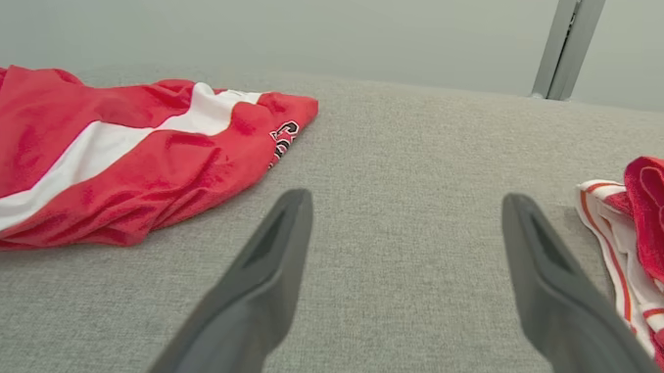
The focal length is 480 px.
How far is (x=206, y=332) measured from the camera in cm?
7.2

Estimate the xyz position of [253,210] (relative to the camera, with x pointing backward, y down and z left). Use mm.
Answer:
(-291, 14, 46)

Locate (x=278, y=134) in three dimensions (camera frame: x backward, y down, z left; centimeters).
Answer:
(-35.1, -3.8, 3.8)

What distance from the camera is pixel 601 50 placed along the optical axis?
2.503 feet

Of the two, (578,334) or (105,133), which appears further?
(105,133)

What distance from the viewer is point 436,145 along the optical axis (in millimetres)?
363

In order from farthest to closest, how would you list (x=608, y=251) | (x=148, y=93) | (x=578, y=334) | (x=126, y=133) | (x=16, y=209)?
(x=148, y=93) > (x=126, y=133) > (x=608, y=251) > (x=16, y=209) > (x=578, y=334)

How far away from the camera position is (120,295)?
0.789 feet

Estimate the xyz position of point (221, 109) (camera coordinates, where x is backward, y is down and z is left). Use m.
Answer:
(-0.362, -0.057, 0.080)

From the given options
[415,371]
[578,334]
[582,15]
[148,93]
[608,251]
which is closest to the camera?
[578,334]

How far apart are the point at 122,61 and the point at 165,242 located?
27.49 inches

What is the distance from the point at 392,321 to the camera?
23.1 centimetres

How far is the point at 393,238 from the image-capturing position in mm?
276

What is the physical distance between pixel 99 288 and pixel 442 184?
20.8cm

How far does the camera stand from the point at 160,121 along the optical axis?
1.151 feet

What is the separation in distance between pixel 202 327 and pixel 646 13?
0.895 m

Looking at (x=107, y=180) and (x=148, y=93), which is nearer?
(x=107, y=180)

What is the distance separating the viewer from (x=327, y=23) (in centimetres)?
79.4

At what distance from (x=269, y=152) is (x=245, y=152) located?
18 mm

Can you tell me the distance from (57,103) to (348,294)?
200mm

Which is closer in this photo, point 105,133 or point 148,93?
point 105,133

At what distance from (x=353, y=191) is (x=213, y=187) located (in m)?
0.085

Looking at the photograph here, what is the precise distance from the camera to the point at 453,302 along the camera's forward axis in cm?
24.0
